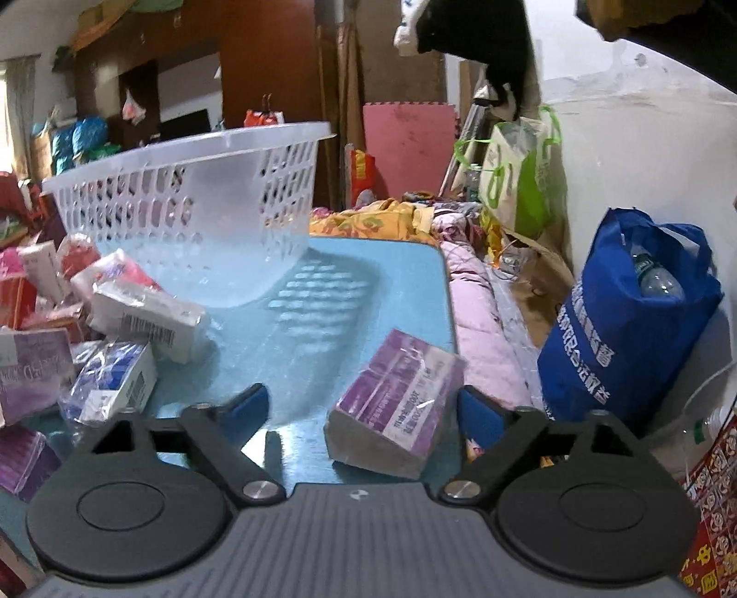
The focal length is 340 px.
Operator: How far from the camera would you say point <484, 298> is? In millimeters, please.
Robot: The camera is 726 mm from point <484, 298>.
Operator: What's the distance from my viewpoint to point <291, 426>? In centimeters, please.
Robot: It's roughly 15.4 cm from the lens.
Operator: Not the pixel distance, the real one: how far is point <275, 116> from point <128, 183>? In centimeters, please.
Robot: About 229.2 cm apart.
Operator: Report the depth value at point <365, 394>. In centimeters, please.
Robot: Approximately 11.5 cm.
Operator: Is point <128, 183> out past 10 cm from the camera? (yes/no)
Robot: yes
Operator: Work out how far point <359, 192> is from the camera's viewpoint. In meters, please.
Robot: Roughly 2.472 m from the viewpoint.
